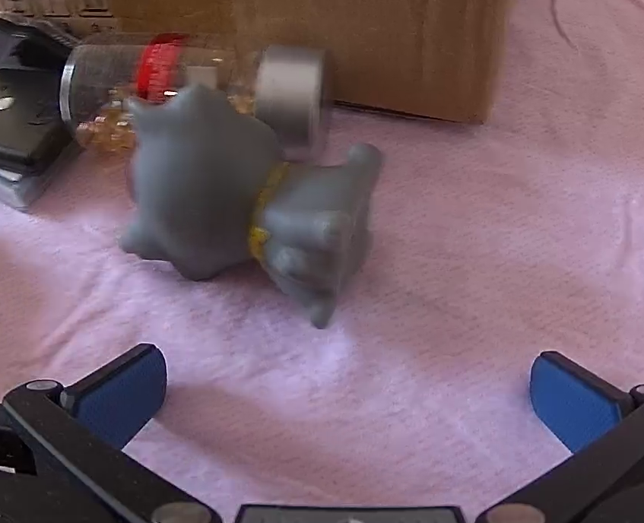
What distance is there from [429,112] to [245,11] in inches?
3.06

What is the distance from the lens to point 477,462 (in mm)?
139

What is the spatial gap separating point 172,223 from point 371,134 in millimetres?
92

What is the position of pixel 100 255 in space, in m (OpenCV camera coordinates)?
(-0.075, -0.001, 0.182)

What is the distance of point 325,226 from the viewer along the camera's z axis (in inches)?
5.33

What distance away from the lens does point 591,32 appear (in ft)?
0.84

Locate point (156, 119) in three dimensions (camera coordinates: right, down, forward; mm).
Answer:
(-44, -36, 141)

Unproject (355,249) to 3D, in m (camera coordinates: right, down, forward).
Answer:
(0.009, -0.003, 0.151)

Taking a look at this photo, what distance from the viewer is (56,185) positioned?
0.20m

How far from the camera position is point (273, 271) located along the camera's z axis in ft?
0.48

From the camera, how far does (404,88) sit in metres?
0.20

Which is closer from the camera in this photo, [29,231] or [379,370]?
[379,370]

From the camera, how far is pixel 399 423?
14.7 cm

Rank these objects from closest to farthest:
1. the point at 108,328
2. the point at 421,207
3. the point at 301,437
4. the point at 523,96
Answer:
the point at 301,437
the point at 108,328
the point at 421,207
the point at 523,96

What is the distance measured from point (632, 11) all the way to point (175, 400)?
31.0 cm

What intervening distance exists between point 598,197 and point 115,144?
0.576ft

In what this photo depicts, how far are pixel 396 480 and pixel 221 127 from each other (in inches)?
4.02

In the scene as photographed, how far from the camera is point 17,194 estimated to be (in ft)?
0.63

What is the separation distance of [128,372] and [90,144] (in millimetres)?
116

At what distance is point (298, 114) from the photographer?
6.79 inches

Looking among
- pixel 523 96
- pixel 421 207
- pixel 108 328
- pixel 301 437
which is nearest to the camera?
pixel 301 437

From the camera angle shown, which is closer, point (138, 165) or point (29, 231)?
point (138, 165)

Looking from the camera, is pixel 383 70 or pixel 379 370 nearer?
pixel 379 370
